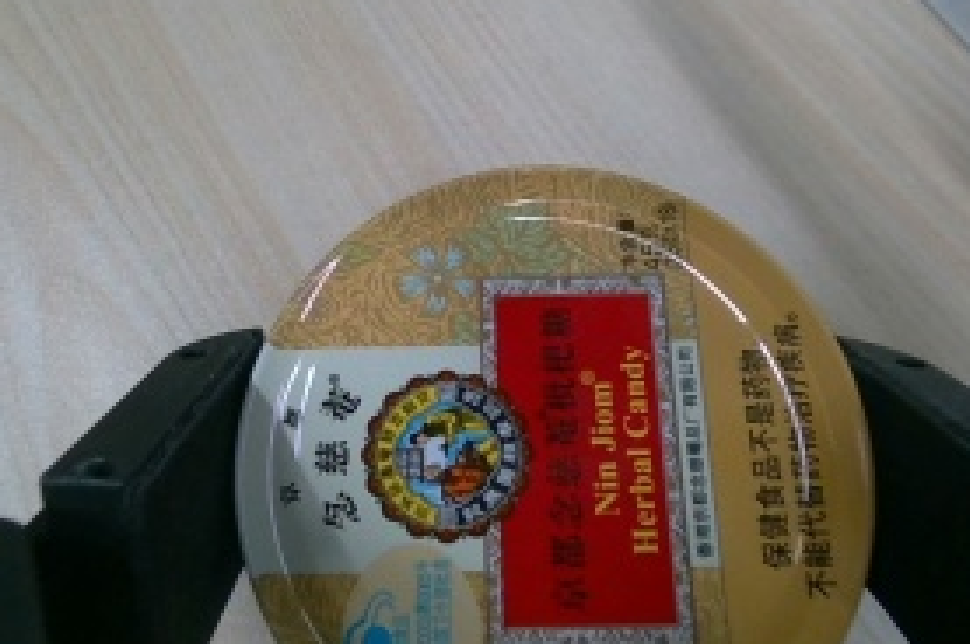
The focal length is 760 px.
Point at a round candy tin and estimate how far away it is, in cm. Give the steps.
Location: (558, 505)
Opposite edges: (239, 451), (866, 451)
Size in pixels = 866 - 239 = 627 px
Physical size: about 6.2 cm
Depth = focal length * physical size / size in pixels = 760 * 6.2 / 627 = 7.5 cm
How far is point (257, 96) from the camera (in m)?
0.139
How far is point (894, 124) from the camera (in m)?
0.134
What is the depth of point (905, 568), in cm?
7.7
